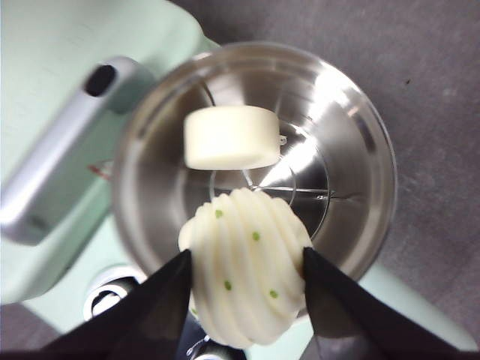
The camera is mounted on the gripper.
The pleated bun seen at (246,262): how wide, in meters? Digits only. 0.037
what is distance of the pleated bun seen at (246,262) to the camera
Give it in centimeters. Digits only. 11.1
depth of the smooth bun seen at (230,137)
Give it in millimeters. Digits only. 201
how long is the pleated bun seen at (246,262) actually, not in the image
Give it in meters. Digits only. 0.054
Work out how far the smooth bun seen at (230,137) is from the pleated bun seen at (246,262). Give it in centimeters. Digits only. 10.4
